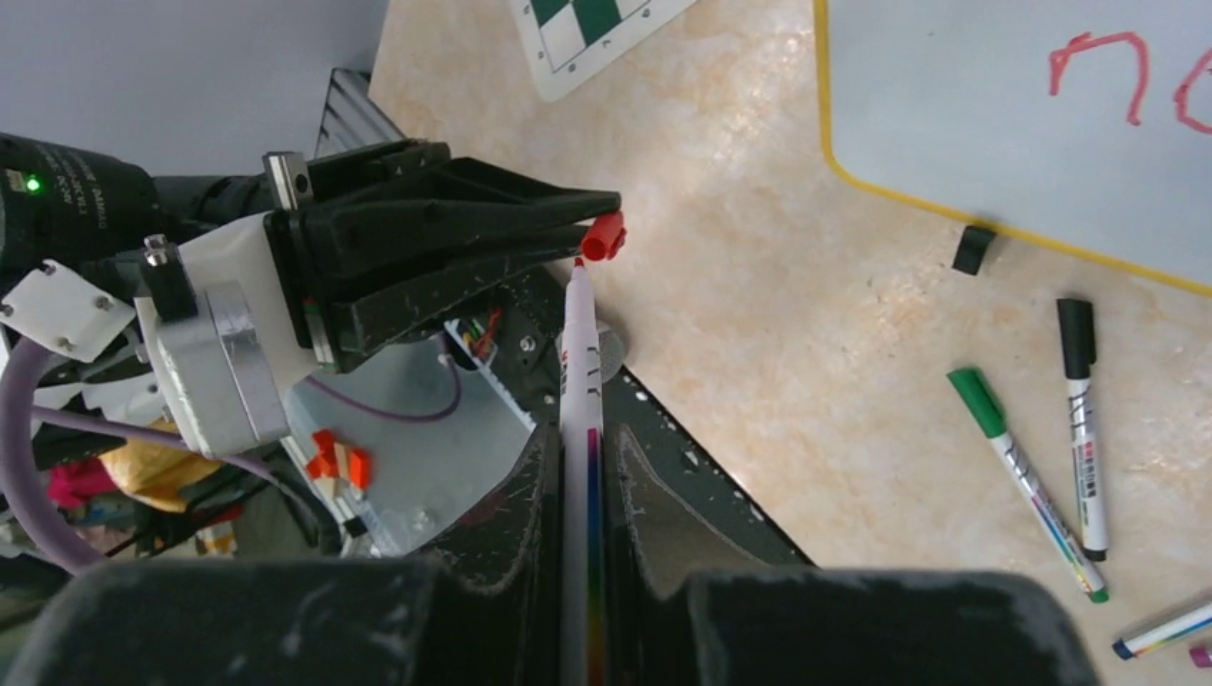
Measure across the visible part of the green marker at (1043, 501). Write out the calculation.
Actual size ≈ 14.0 cm
Opposite edges: (960, 369), (1105, 599)
Size in pixels = √((1105 - 960)² + (599 - 369)²) = 272 px
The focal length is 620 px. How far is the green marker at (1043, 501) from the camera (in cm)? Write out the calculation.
Depth = focal length × actual size / size in pixels = 620 × 14.0 / 272 = 31.9 cm
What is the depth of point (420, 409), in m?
0.704
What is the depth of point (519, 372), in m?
0.582
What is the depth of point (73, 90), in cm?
52.4
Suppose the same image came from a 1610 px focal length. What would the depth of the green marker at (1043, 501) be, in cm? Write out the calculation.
Depth = focal length × actual size / size in pixels = 1610 × 14.0 / 272 = 82.9 cm
